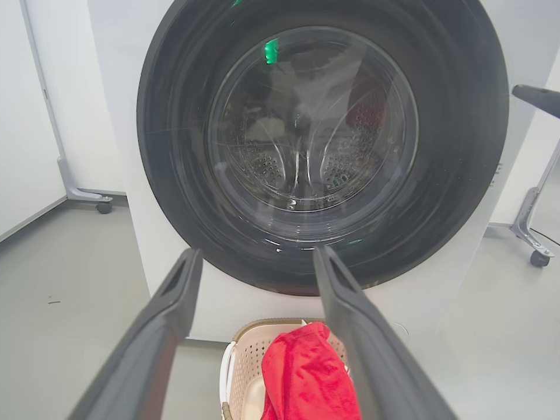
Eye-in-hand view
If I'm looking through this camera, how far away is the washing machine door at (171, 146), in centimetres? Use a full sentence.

The washing machine door at (171, 146) has a depth from the camera of 41.6 centimeters.

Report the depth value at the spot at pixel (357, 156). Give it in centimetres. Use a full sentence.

In camera coordinates, the spot at pixel (357, 156) has a depth of 46.3 centimeters.

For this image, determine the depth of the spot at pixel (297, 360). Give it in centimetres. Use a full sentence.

Seen from the camera, the spot at pixel (297, 360) lies at a depth of 41.4 centimeters.

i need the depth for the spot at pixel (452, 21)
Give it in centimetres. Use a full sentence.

The depth at the spot at pixel (452, 21) is 32.3 centimeters.

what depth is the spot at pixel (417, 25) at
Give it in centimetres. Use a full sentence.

The spot at pixel (417, 25) sits 33.6 centimeters from the camera.

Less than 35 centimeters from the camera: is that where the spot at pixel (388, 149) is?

no

